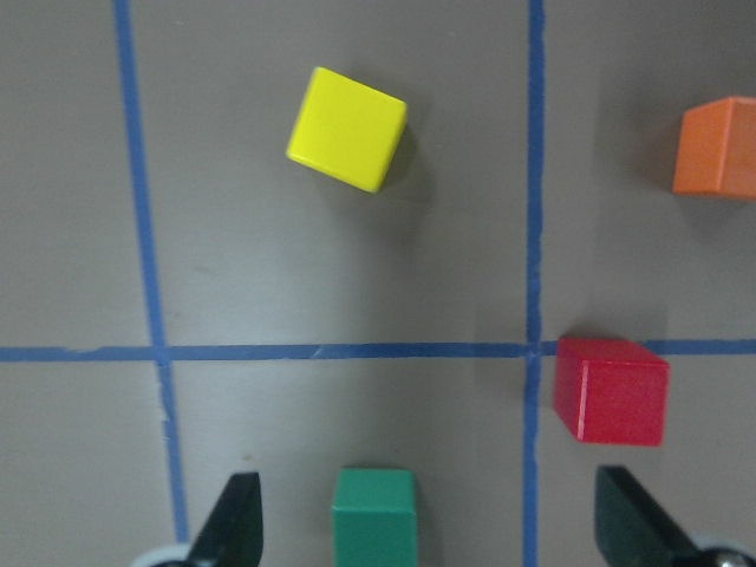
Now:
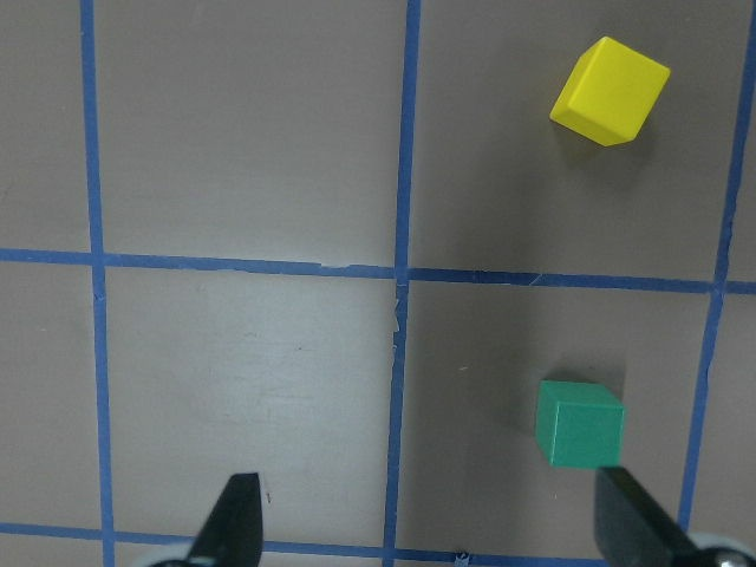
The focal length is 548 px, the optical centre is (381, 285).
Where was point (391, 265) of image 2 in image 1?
[148, 344]
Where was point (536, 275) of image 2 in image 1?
[317, 347]
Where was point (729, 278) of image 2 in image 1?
[544, 338]
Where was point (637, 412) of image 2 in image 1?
[455, 500]
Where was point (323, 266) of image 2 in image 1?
[69, 350]
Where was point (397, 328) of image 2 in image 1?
[165, 417]
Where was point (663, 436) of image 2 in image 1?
[489, 526]
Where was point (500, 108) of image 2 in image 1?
[249, 154]
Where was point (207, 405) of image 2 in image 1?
out of view
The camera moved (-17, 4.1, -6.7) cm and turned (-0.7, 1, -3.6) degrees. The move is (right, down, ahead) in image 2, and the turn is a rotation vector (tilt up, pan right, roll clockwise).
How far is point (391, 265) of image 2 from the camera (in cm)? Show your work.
Match in image 1: (148, 344)
Lens distortion: small
Corrected for the turn = (148, 344) rotated by (0.7, -1, 3.6) degrees = (134, 323)
Parallax in x = 134 - 391 = -257 px
Pixels from centre = 134 - 381 = -247 px
Depth = (focal length · move right - pixels from centre · move ahead) / parallax = (548 · (-17) - (-247) · (-6.7)) / (-257) = (-9316 - 1654.9) / (-257) = -10970.9 / (-257) = 42.7 cm
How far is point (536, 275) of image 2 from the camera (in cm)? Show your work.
Match in image 1: (317, 347)
Lens distortion: small
Corrected for the turn = (317, 347) rotated by (0.7, -1, 3.6) degrees = (304, 336)
Parallax in x = 304 - 536 = -232 px
Pixels from centre = 304 - 381 = -77 px
Depth = (focal length · move right - pixels from centre · move ahead) / parallax = (548 · (-17) - (-77) · (-6.7)) / (-232) = (-9316 - 515.9) / (-232) = -9831.9 / (-232) = 42.4 cm
